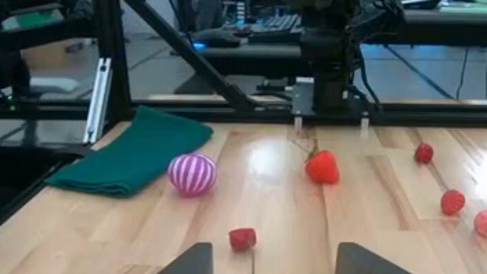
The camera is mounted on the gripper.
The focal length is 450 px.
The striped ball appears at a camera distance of 50 cm.
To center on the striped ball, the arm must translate left.
